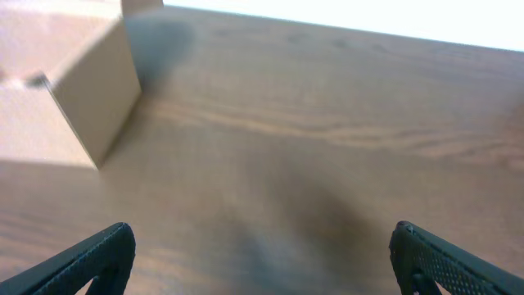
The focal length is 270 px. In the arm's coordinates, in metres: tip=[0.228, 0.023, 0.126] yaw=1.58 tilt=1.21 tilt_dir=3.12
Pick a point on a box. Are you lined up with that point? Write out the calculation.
Box: at (70, 86)
Going straight down, the gripper lands: below the image
Error right in the image ≈ -0.153 m
Error up in the image ≈ 0.142 m
Image right, in the arm's axes = (cos(yaw), sin(yaw)) = (cos(1.58), sin(1.58)) = (-0.009, 1.000)
Image up, in the arm's axes = (-sin(yaw), cos(yaw)) = (-1.000, -0.009)
Move = error right · image right + error up · image up = -0.153 · (-0.009, 1.000) + 0.142 · (-1.000, -0.009) = (-0.141, -0.154) m
Goal = tip + move = (0.228, 0.023) + (-0.141, -0.154) = (0.087, -0.131) m
Distance to move = √((-0.141)² + (-0.154)²) = 0.209 m
Lined up (within 0.02 m)? 0.209 ≥ 0.02, so no
